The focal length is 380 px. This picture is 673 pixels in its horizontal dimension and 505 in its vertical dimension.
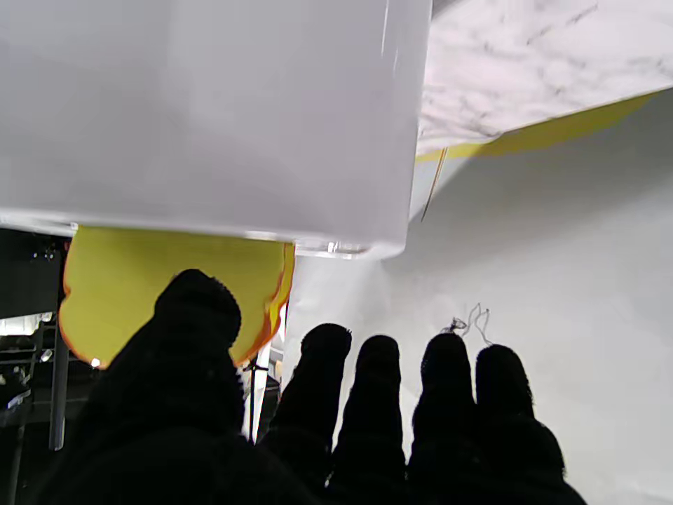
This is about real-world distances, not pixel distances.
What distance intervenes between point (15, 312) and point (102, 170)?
4.277 ft

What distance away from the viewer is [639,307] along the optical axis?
43.7 centimetres

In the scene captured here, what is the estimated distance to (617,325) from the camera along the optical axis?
455 millimetres

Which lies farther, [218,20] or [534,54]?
[534,54]

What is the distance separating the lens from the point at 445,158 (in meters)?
0.778

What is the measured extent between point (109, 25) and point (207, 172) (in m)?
0.069

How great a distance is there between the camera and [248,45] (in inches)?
6.50

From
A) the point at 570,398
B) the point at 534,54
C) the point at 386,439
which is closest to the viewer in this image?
the point at 386,439

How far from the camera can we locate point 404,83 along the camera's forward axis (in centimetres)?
18.1

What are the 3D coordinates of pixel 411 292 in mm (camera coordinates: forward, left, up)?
(770, -153, -81)

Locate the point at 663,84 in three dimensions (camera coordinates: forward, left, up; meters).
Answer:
(0.306, -0.274, 0.141)

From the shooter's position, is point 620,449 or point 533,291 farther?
point 533,291

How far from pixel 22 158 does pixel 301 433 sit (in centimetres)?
15.5

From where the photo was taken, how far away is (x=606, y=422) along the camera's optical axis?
0.449 m

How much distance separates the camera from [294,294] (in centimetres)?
118.4

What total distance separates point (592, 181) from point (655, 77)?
24.0 centimetres

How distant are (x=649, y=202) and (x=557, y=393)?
0.274 m

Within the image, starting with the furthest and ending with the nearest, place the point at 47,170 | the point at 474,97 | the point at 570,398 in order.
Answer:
the point at 570,398, the point at 474,97, the point at 47,170

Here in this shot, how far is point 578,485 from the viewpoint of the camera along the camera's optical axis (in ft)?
1.527

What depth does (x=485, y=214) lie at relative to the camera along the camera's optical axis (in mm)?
660

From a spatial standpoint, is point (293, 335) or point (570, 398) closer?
point (570, 398)

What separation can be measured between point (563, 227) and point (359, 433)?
0.537 m

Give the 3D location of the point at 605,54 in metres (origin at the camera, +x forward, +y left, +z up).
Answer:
(0.279, -0.202, 0.148)
